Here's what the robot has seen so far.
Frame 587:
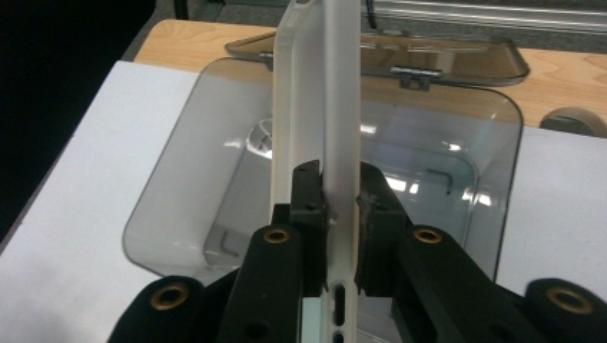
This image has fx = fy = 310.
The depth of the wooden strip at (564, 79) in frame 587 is 11.3 inches.
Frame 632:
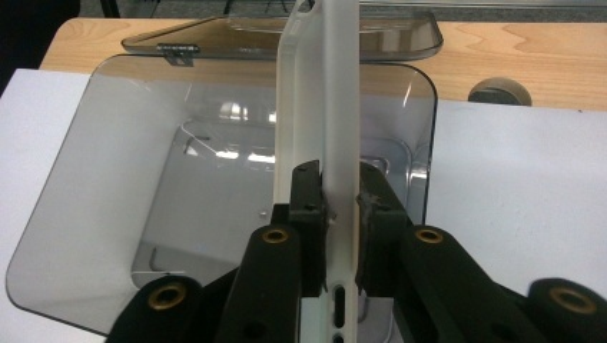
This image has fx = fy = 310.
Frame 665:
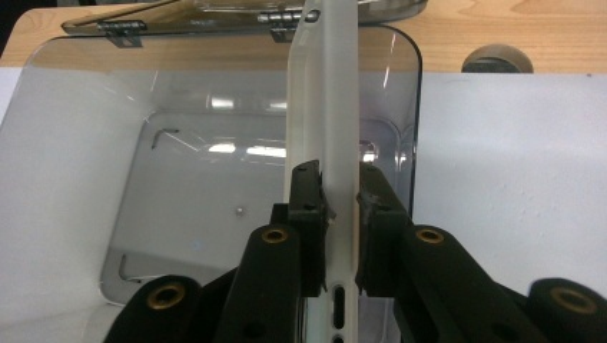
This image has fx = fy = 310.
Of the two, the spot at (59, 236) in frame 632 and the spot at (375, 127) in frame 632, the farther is the spot at (375, 127) in frame 632.
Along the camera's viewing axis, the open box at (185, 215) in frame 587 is 10.8 inches out.
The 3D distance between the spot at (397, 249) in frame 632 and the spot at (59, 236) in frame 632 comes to 9.0 inches.
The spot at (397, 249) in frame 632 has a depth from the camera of 3.0 inches.
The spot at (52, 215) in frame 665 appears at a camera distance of 8.3 inches.
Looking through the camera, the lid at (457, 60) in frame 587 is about 12.0 inches away.
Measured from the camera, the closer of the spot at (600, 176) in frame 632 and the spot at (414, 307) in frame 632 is the spot at (414, 307) in frame 632.
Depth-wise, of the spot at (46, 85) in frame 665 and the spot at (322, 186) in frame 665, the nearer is the spot at (322, 186) in frame 665.
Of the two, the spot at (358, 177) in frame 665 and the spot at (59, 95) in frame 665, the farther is the spot at (59, 95) in frame 665.
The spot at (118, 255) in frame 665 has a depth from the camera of 9.9 inches.
